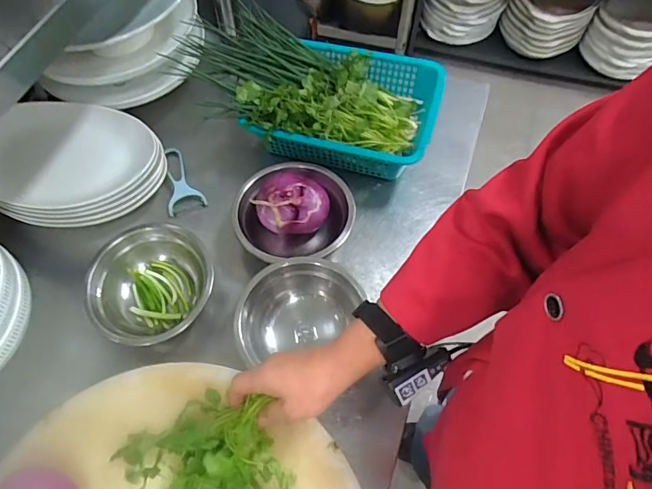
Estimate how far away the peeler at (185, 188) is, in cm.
75.7
